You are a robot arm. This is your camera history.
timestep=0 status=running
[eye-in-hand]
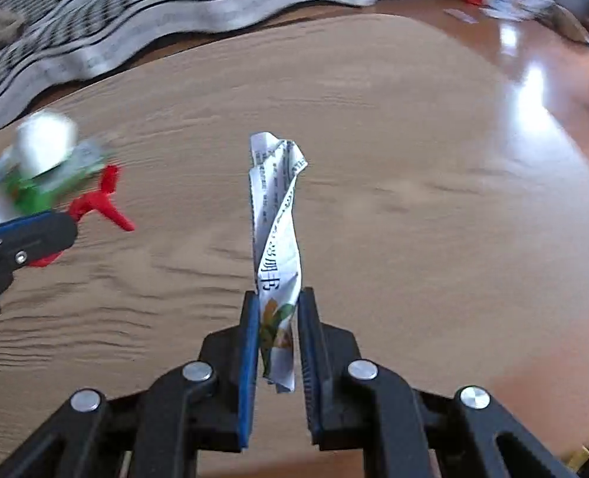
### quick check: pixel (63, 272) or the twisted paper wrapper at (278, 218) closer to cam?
the twisted paper wrapper at (278, 218)

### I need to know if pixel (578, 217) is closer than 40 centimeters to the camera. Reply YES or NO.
YES

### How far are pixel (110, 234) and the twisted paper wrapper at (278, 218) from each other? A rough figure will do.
around 22 centimeters

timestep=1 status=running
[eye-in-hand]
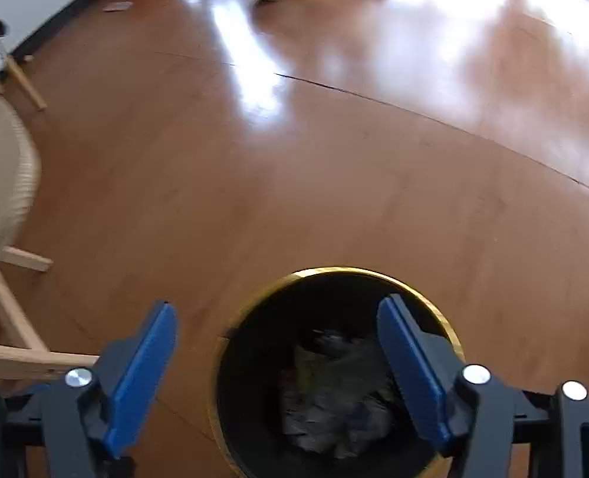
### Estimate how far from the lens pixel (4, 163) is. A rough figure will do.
around 25 centimeters

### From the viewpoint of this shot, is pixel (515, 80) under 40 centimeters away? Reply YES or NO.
NO

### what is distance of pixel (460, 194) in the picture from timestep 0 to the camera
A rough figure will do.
around 26 centimeters

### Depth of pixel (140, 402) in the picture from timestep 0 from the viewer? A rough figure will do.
around 7 centimeters

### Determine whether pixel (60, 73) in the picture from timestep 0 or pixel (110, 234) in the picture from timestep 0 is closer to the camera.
pixel (110, 234) in the picture from timestep 0

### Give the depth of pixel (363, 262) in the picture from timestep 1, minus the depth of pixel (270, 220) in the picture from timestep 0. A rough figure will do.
51 centimeters

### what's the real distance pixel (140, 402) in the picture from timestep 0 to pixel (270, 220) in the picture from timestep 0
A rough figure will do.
around 8 centimeters

